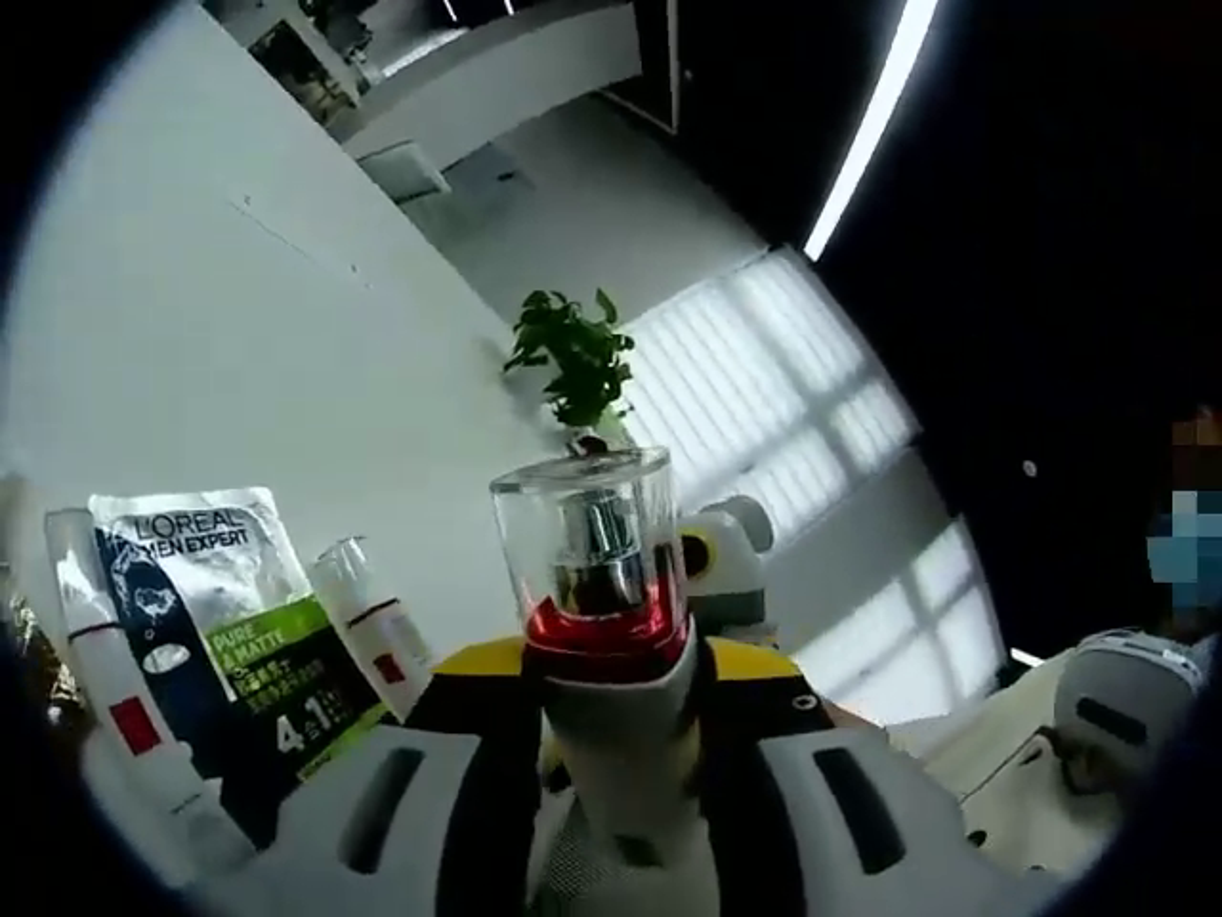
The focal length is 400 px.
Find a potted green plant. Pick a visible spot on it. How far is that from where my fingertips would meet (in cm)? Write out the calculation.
Where the fingertips would meet: at (611, 613), depth ≈ 12.4 cm
Potted green plant: at (583, 348), depth ≈ 94.0 cm
Ahead = object depth - fingertip depth = 94.0 - 12.4 = 81.6 cm
Right of the fingertips ≈ -8.5 cm
Down from the fingertips ≈ -31.0 cm
Distance = sqrt(ahead^2 + right^2 + down^2) = sqrt(81.6^2 + (-8.5)^2 + (-31.0)^2) = 87.7 cm
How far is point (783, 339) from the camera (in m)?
2.52
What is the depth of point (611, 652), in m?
0.08
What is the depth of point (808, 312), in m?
2.53
